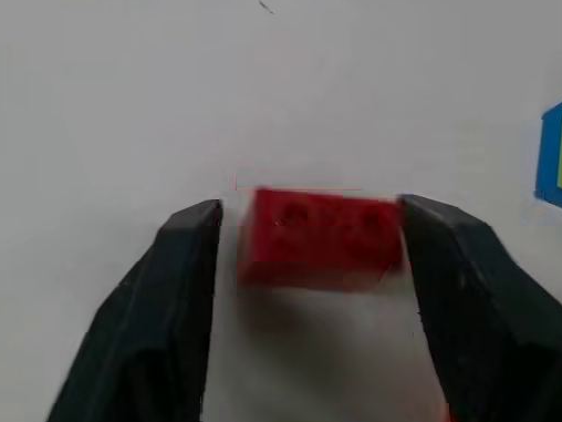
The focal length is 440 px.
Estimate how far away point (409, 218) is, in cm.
9.6
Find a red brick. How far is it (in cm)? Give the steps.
Position in the image: (324, 234)
Opposite edges: (247, 235), (400, 248)
Apparent size = √((400 - 247)² + (248 - 235)²) = 154 px
Actual size ≈ 3.4 cm
Depth = focal length · actual size / apparent size = 440 · 3.4 / 154 = 9.7 cm
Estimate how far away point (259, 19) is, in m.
0.145
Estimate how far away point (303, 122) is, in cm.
12.8
